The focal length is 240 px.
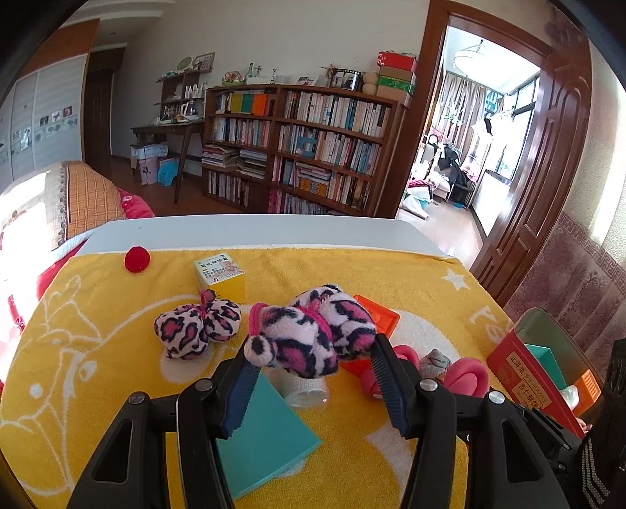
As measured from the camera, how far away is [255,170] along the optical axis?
1.757 metres

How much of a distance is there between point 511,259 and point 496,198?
9.543 feet

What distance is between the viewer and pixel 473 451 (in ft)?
0.171

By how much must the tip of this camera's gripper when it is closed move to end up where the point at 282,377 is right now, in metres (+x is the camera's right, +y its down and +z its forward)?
(-0.028, 0.048, 0.053)

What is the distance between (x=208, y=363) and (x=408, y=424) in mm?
201

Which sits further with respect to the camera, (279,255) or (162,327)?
(279,255)

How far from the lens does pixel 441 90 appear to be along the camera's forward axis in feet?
10.512

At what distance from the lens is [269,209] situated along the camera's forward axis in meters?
1.889

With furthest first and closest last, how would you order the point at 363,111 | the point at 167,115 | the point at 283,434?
1. the point at 167,115
2. the point at 363,111
3. the point at 283,434

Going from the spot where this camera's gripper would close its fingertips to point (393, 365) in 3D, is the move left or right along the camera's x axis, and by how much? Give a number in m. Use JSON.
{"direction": "right", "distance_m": 0.031}

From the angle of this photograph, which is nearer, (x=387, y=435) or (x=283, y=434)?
(x=283, y=434)

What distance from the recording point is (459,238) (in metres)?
2.663

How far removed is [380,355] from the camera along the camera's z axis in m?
0.097

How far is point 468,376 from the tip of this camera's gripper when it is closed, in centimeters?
12.2

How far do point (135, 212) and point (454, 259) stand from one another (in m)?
1.277

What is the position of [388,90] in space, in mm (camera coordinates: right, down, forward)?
(421, -1087, 1062)

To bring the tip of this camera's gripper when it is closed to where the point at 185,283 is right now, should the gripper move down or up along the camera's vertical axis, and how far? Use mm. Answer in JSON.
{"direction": "up", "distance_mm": 24}

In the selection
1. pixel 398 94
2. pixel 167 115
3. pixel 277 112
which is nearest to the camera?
pixel 398 94

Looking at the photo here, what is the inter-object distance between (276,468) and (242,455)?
0.024m

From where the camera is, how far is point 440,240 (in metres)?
2.416

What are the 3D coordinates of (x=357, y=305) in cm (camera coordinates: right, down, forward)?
(2.0, 1.5, 11.7)

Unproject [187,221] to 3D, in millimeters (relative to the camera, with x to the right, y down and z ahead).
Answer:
(-269, -112, 442)

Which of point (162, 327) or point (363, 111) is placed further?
point (363, 111)

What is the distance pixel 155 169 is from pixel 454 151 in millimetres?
4956

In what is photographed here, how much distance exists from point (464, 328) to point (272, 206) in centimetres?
177.5

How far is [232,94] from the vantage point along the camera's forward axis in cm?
152.4

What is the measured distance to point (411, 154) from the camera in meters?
1.350
